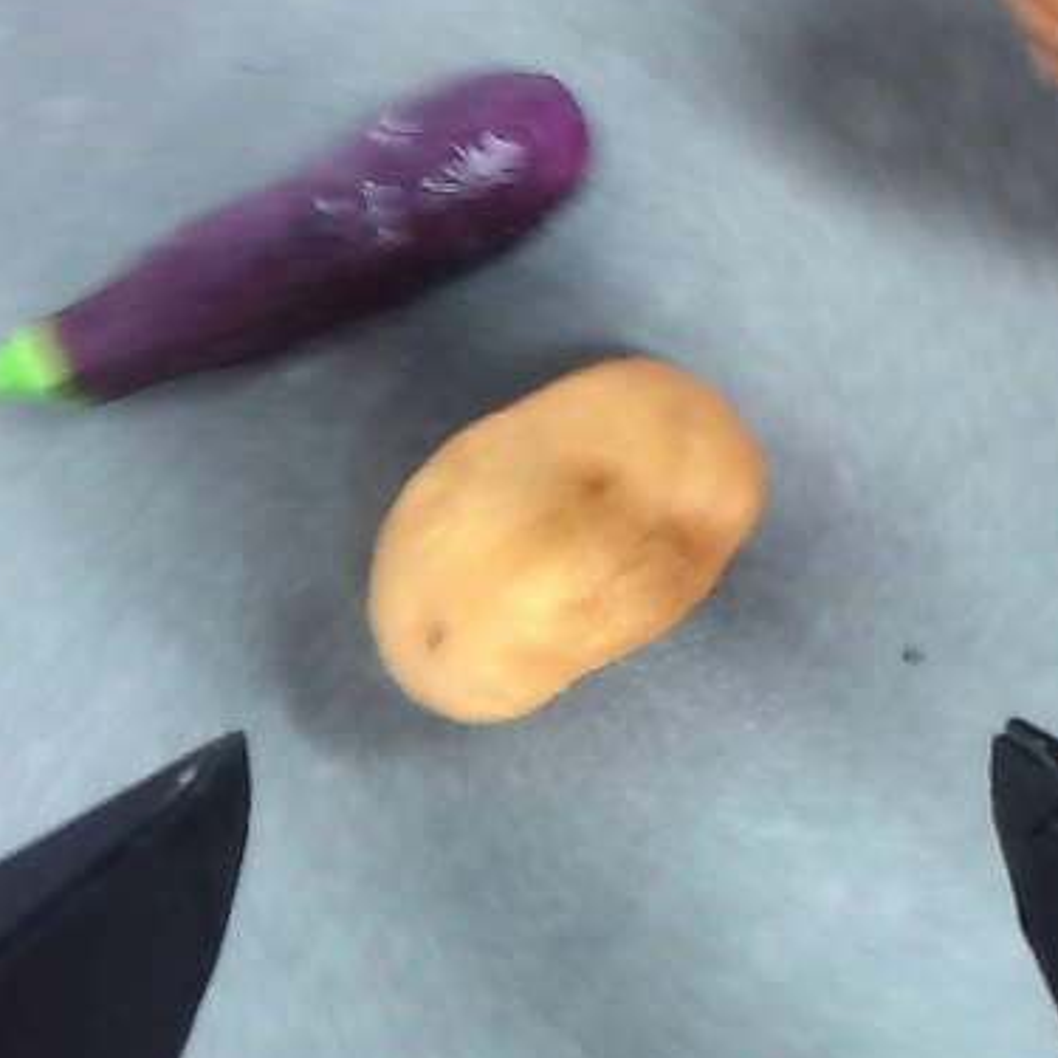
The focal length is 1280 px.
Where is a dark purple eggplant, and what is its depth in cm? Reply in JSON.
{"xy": [444, 181], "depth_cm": 30.8}
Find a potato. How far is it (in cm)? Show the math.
Pixel: (576, 520)
Edge pixels: (379, 640), (740, 425)
Size in pixels = sqrt((740 - 379)^2 + (640 - 425)^2) = 420 px
Physical size: about 9.4 cm
Depth = focal length * physical size / size in pixels = 1280 * 9.4 / 420 = 28.6 cm
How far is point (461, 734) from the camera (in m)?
0.314
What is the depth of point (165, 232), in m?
0.363
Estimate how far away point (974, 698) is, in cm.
29.1
